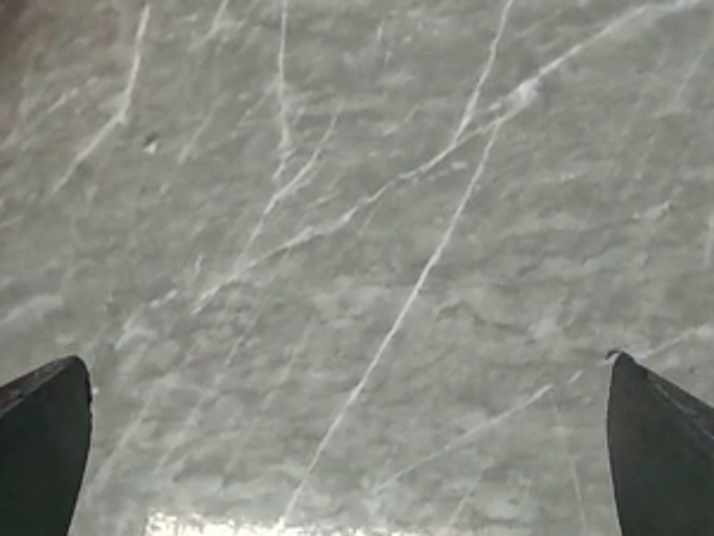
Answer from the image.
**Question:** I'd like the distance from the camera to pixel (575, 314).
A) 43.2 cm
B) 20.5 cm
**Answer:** A

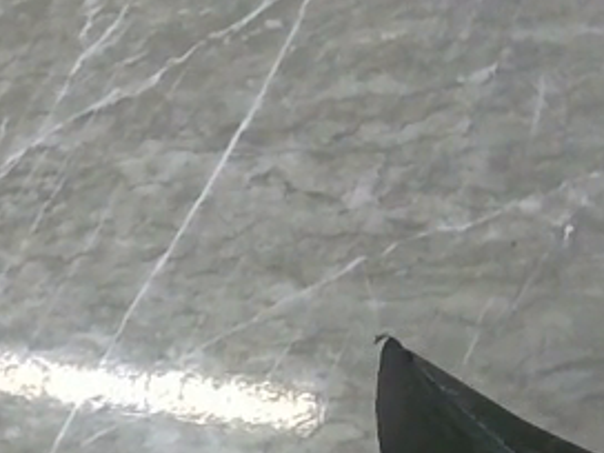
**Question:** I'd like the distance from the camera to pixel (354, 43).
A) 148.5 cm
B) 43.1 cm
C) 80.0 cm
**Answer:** B

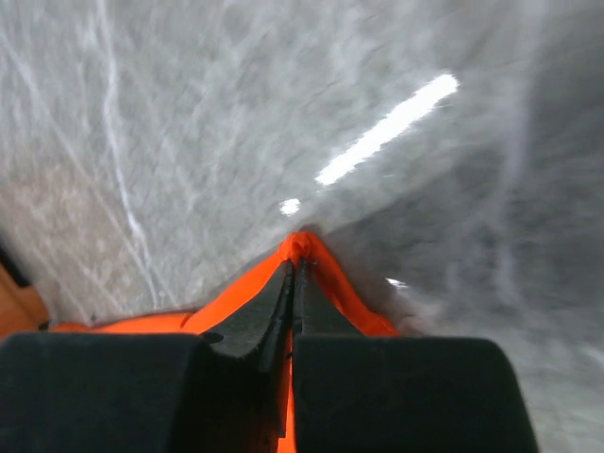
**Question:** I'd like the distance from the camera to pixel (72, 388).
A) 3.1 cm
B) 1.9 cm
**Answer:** A

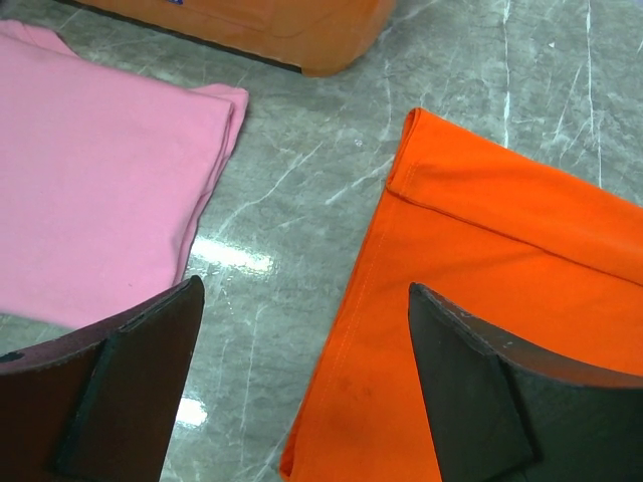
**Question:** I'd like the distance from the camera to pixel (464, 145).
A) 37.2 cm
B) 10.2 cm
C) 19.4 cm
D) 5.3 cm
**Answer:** A

